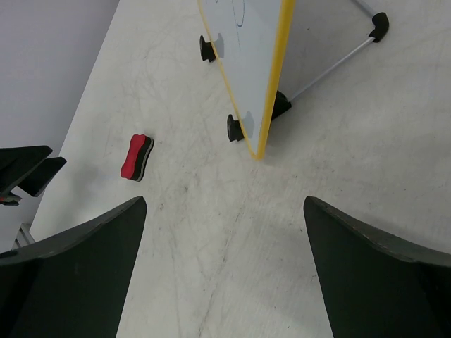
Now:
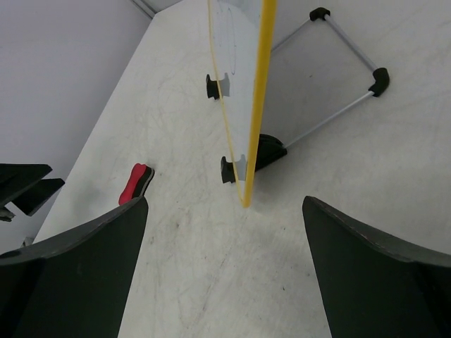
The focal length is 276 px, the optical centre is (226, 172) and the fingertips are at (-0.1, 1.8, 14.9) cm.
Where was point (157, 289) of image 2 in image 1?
[174, 249]
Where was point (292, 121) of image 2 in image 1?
[293, 75]
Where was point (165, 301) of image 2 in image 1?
[183, 259]
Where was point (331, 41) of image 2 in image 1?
out of view
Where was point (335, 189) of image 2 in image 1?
[343, 134]
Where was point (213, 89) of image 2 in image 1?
[208, 50]
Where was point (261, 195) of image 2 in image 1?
[269, 149]
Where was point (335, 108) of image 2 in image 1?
[336, 57]
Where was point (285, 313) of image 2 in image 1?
[305, 251]
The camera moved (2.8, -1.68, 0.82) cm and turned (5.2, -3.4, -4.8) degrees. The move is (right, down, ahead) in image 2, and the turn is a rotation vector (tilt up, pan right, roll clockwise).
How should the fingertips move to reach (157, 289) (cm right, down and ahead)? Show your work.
Match in image 1: (174, 249)
Lens distortion: small
Corrected for the turn = (174, 249) rotated by (-5.2, 3.4, 4.8) degrees = (182, 272)
Parallax in x = 182 - 157 = 25 px
Pixels from centre = 182 - 226 = -44 px
Depth = (focal length * move right - pixels from centre * move ahead) / parallax = (276 * 2.8 - (-44) * 0.82) / 25 = (772.8 - (-36.08)) / 25 = 808.88 / 25 = 32.4 cm
Right of the camera = (x - centre x) * depth / focal length = (157 - 226) * 32.4 / 276 = -8.1 cm
Down from the camera = (y - centre y) * depth / focal length = (289 - 172) * 32.4 / 276 = 13.7 cm
Offset = (right, down, depth) - fingertips = (-8.1, 13.7, 32.4) - (-0.1, 1.8, 14.9) = (-8.0, 11.9, 17.5) cm
Between the fingers? no
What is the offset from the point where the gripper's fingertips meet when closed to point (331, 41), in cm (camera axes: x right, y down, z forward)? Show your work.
Match in image 1: out of view, so can't triangulate
Estimated depth ~ 29.7 cm
Right of the camera ~ 11.5 cm
Down from the camera ~ -14.3 cm
Offset = (right, down, depth) - fingertips = (11.5, -14.3, 29.7) - (-0.1, 1.8, 14.9) = (11.6, -16.1, 14.8) cm
Between the fingers? no
